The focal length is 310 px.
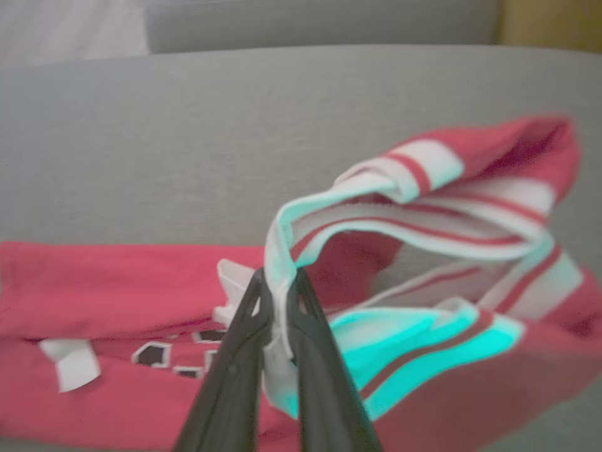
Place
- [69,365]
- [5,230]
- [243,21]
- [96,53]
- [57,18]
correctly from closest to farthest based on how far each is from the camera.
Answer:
1. [69,365]
2. [5,230]
3. [243,21]
4. [96,53]
5. [57,18]

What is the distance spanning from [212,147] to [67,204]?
0.475 ft

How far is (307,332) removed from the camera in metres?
0.074

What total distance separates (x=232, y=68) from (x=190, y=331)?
0.279 meters

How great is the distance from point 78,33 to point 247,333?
1508 mm

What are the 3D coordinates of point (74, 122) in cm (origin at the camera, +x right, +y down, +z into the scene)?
(-24.5, -11.3, 32.0)

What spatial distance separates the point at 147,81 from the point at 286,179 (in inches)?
8.57

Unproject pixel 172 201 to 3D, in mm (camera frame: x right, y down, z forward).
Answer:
(-110, -21, 259)

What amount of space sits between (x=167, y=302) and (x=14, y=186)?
0.229m

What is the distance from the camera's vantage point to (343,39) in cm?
48.8

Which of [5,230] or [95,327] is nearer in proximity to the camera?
[95,327]

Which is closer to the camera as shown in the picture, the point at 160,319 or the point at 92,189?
the point at 160,319

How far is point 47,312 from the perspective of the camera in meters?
0.213

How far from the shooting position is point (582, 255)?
0.225 metres

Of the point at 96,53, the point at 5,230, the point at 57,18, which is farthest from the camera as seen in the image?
the point at 57,18

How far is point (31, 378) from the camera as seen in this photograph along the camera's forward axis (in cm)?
19.9

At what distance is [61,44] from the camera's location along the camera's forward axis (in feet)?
3.581

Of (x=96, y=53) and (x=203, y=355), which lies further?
(x=96, y=53)

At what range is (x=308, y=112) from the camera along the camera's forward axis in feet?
0.971

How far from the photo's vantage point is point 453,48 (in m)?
0.336

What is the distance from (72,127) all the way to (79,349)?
0.789 ft

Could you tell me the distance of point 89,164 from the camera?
28.8cm

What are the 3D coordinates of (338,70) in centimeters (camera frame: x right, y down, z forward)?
(3.7, -15.5, 32.4)
